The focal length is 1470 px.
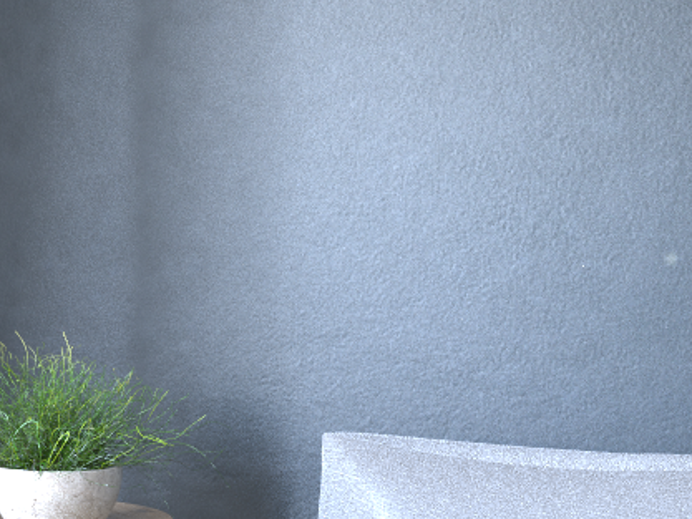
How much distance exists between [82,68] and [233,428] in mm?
811

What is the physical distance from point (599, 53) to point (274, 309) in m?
0.81

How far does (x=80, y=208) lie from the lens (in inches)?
123

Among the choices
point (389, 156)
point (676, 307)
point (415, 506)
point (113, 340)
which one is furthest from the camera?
point (113, 340)

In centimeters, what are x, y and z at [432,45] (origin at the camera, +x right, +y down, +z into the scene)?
(17, -41, 286)

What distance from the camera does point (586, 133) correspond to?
8.99 ft

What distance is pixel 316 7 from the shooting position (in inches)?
116

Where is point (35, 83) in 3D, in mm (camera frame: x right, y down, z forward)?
(-646, -363, 3166)

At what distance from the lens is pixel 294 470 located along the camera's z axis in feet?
9.60

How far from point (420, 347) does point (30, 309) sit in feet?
2.86

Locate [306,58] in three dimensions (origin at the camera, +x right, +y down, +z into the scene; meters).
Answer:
(-0.08, -0.39, 2.95)

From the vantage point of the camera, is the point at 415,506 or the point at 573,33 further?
the point at 573,33

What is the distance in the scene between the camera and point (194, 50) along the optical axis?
3.03m

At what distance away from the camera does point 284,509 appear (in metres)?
2.93

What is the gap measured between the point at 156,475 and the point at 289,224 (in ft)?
1.94

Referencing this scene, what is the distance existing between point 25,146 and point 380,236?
816 mm

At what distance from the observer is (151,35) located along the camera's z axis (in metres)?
3.07

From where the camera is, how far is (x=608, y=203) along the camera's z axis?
2.72m

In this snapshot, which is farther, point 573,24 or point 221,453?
point 221,453

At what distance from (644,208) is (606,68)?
267 millimetres

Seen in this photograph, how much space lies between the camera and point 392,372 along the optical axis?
2861 millimetres

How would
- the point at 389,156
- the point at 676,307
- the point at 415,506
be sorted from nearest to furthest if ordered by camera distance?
the point at 415,506, the point at 676,307, the point at 389,156

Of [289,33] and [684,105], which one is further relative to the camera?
[289,33]
